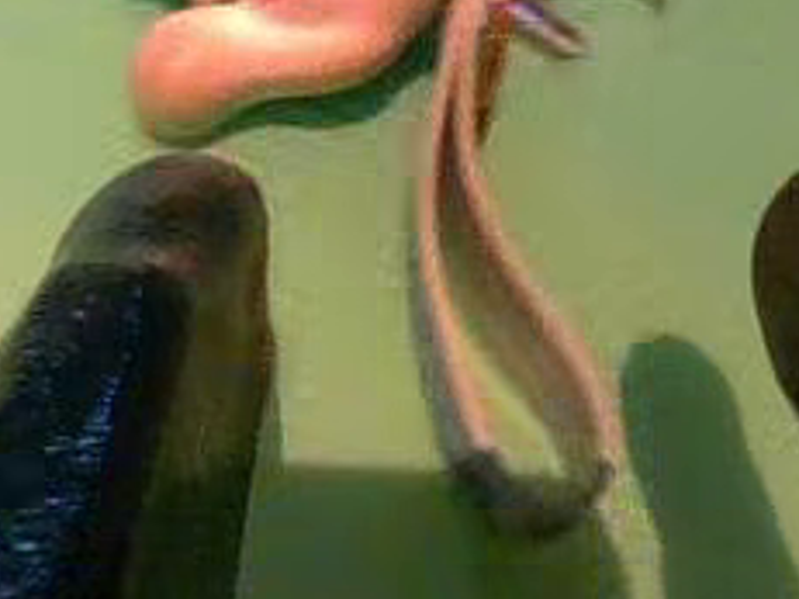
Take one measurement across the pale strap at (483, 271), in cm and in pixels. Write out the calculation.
Actual span ≈ 4.4 cm
Edges: (432, 95), (559, 530)
Span in the image = √((559 − 432)² + (530 − 95)²) = 453 px
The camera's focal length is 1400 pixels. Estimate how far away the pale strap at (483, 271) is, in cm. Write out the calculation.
Depth = focal length × actual span / span in the image = 1400 × 4.4 / 453 = 13.6 cm
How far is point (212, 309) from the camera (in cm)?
8.4
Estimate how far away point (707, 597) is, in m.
0.127
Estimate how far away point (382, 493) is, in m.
0.124
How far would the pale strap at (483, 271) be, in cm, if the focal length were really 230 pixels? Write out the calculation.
Depth = focal length × actual span / span in the image = 230 × 4.4 / 453 = 2.2 cm
